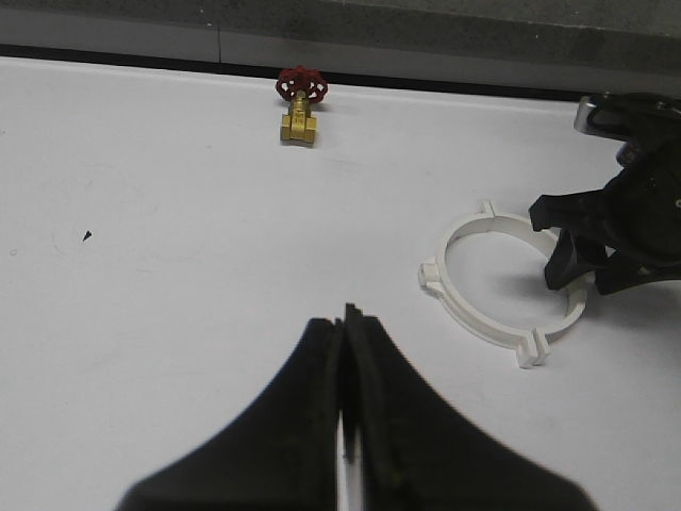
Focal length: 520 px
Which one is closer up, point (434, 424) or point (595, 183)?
Point (434, 424).
